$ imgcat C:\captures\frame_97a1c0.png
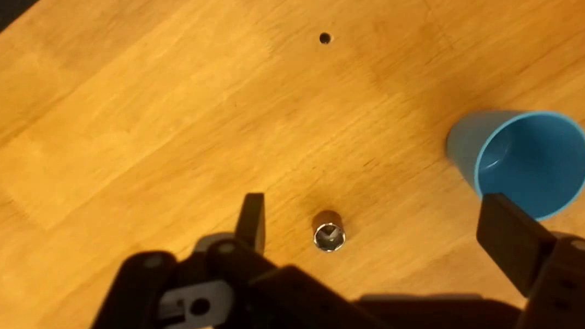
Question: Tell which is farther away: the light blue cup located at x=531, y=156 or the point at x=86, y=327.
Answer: The point at x=86, y=327

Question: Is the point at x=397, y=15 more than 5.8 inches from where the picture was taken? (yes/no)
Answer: Yes

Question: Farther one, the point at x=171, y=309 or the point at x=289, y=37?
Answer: The point at x=289, y=37

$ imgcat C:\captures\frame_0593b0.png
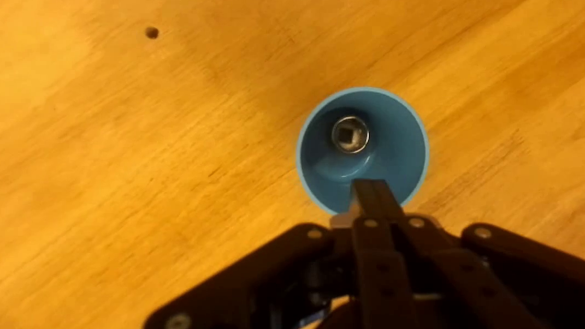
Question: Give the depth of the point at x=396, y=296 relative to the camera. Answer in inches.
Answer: 3.4 inches

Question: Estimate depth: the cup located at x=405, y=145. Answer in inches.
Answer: 10.2 inches

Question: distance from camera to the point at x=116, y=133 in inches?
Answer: 11.9 inches

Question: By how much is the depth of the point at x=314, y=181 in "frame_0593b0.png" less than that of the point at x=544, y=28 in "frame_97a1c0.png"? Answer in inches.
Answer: 2.0 inches

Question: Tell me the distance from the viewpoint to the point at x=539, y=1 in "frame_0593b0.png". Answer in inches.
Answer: 11.8 inches

